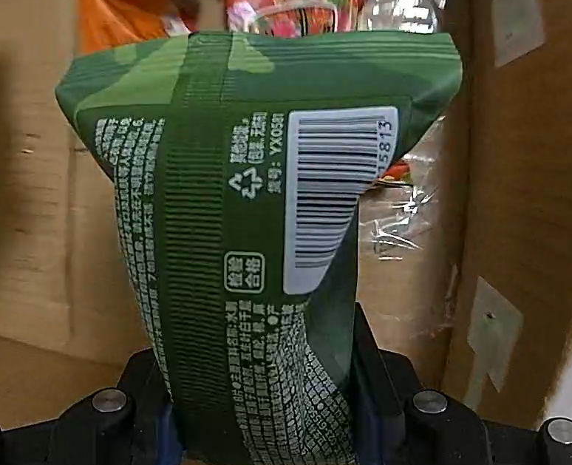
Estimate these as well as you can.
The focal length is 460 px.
Prompt: green bag visible? Yes or no?
Response: yes

